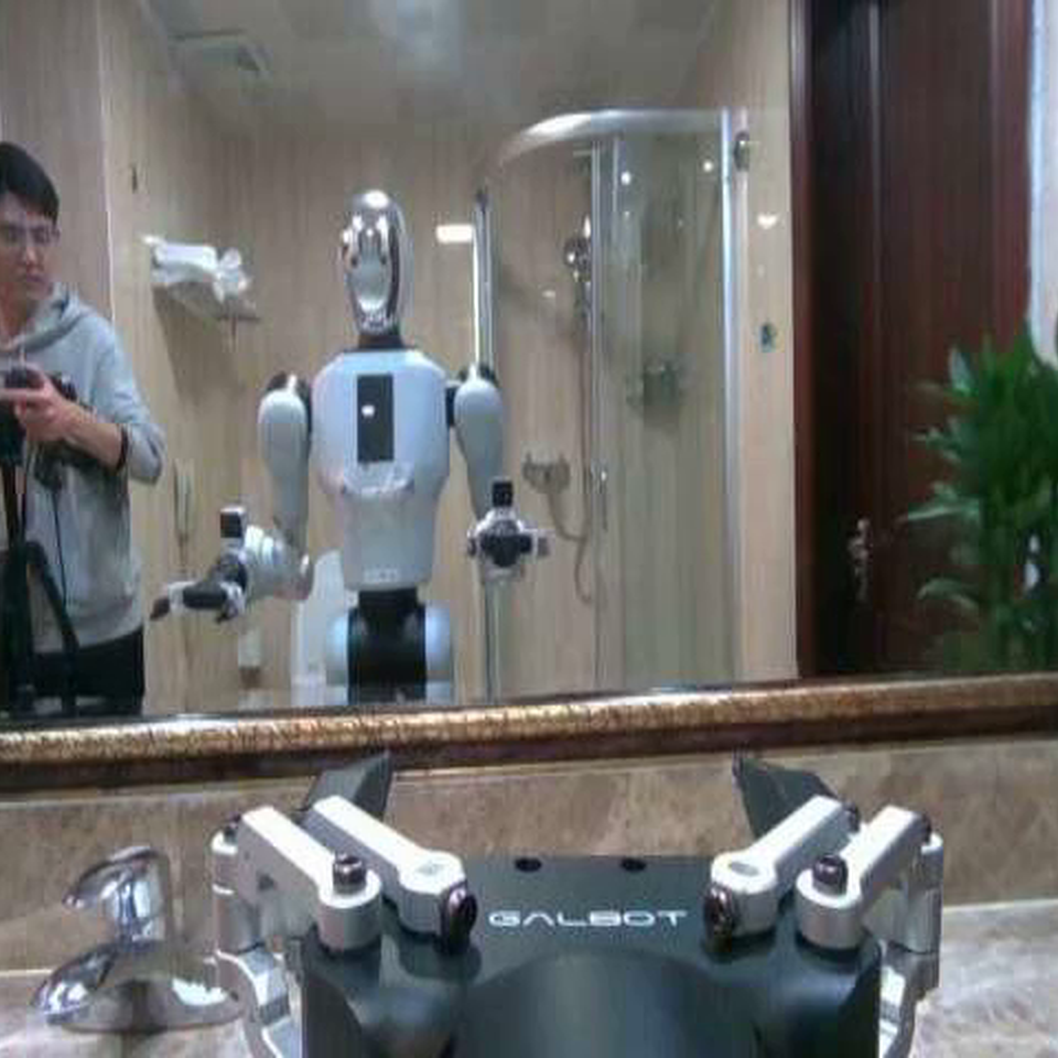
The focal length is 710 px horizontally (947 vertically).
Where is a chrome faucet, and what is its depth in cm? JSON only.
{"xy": [139, 981], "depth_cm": 55.8}
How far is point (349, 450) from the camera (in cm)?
130.9
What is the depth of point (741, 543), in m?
2.186
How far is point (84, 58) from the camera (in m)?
1.983
